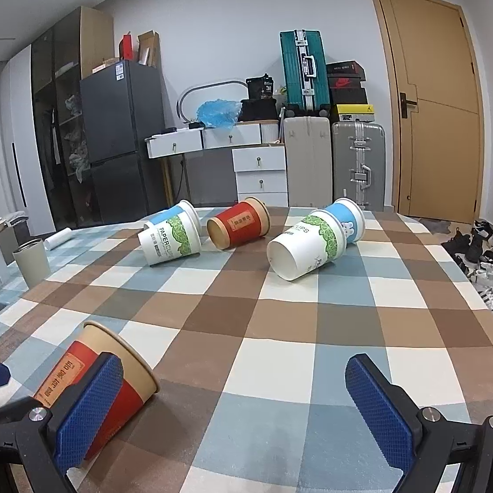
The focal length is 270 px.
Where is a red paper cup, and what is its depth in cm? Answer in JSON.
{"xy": [242, 223], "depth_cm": 44.1}
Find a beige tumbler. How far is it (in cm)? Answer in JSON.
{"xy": [31, 258], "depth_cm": 53.5}
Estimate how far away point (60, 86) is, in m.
1.896
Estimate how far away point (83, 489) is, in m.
0.122
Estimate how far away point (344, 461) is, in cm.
13.5
